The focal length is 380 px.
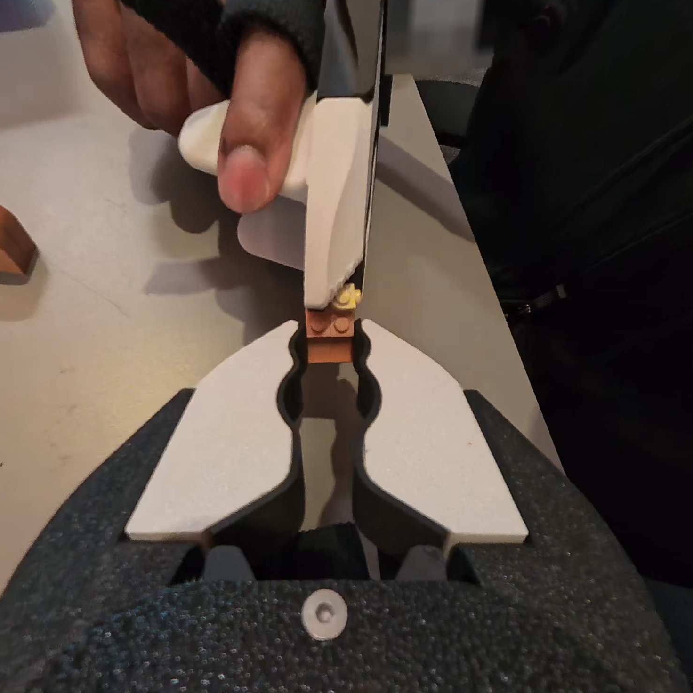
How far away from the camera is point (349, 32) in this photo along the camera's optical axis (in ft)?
0.344

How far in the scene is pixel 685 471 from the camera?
0.625ft

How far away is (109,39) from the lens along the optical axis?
0.418 feet

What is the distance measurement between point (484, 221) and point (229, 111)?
0.221m

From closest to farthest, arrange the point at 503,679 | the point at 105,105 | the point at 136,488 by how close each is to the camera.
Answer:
the point at 503,679
the point at 136,488
the point at 105,105

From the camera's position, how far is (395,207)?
9.27 inches

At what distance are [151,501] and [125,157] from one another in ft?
0.631

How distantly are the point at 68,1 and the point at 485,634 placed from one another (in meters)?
0.334

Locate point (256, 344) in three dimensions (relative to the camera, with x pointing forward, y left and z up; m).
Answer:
(0.110, 0.027, 0.000)

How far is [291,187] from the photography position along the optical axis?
0.358ft

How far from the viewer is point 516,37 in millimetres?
164

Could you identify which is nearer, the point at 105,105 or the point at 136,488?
the point at 136,488

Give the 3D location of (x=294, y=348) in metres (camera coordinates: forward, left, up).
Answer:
(0.113, 0.016, -0.001)

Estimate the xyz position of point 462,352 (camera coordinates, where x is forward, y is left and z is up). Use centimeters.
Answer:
(21.2, -6.3, -0.4)

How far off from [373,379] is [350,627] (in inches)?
2.25

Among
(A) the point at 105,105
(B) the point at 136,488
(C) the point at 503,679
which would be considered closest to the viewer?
(C) the point at 503,679

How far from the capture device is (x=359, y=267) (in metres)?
0.153

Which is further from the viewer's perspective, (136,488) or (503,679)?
(136,488)

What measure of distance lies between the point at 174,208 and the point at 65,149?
58 millimetres

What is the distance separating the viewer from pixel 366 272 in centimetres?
21.2

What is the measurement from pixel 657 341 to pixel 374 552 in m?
0.169

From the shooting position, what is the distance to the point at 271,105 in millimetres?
100
